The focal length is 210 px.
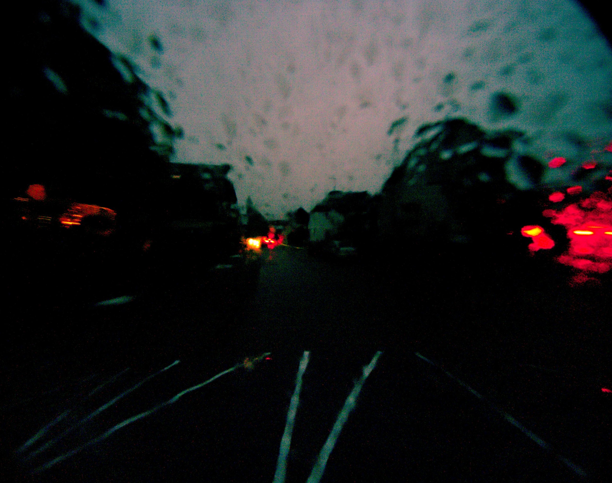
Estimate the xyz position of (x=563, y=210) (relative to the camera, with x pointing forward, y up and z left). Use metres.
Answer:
(28.77, 4.53, -34.37)

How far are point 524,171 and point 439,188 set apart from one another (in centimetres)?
514

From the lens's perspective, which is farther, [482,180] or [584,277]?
[482,180]

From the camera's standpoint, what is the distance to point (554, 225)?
25.1 m

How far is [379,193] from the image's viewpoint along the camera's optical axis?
1478 centimetres

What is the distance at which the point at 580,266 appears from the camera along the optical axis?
308 inches

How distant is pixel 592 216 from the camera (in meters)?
19.6

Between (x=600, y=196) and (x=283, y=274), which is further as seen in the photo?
(x=600, y=196)

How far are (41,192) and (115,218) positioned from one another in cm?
302

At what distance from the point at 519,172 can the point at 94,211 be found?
1880 cm

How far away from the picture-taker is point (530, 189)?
29.6ft

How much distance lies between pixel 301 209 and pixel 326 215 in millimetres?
29963

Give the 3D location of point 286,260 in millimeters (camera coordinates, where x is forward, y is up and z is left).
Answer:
(17631, -1325, 1682)

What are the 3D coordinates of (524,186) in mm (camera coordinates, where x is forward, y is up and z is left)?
(10214, 2744, -10323)

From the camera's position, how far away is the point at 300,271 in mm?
11131

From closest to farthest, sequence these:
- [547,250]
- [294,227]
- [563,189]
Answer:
[547,250] < [563,189] < [294,227]

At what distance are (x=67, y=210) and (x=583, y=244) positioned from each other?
2778cm

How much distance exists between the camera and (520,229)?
933 cm

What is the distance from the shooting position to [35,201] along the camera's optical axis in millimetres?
7166

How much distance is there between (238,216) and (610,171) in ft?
192

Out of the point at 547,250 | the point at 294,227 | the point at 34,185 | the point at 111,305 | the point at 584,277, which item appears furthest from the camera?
the point at 294,227

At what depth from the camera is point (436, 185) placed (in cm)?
1423

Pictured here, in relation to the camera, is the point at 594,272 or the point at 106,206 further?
the point at 106,206
